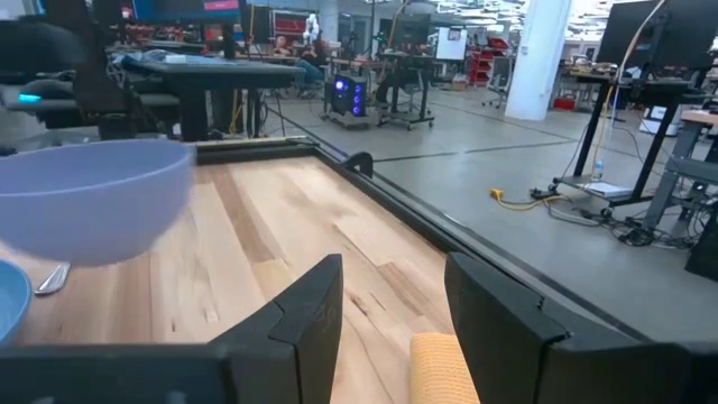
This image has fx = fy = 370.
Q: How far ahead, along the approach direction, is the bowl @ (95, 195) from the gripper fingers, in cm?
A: 11.9 cm
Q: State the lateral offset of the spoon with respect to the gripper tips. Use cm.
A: left by 30.9 cm
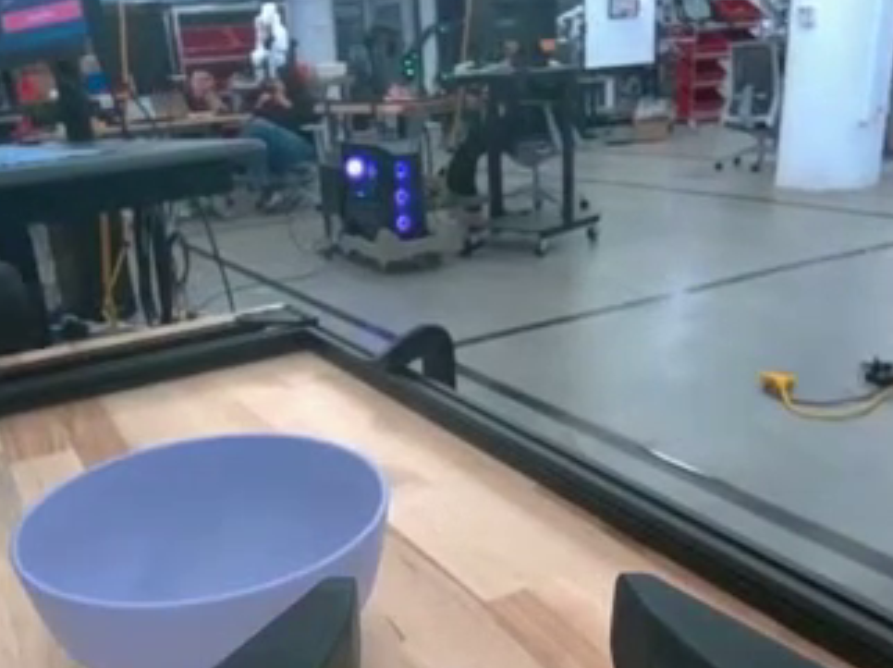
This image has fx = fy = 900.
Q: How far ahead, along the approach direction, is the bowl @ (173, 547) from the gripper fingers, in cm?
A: 28.1 cm
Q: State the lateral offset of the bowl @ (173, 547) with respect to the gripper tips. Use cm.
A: left by 11.7 cm
